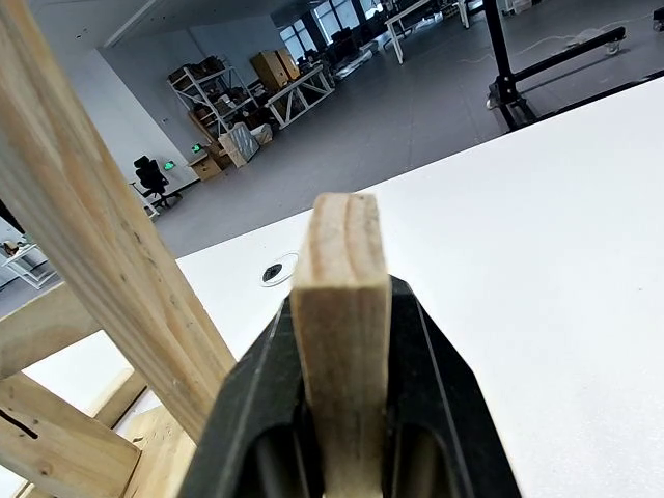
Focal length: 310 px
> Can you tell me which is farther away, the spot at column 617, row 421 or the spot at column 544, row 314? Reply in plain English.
Of the two, the spot at column 617, row 421 and the spot at column 544, row 314, the farther is the spot at column 544, row 314.
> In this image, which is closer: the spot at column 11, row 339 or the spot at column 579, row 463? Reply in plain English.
Between the spot at column 11, row 339 and the spot at column 579, row 463, the one closer to the camera is the spot at column 579, row 463.
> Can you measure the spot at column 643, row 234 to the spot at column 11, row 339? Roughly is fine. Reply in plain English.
distance from the spot at column 643, row 234 to the spot at column 11, row 339 is roughly 0.35 m
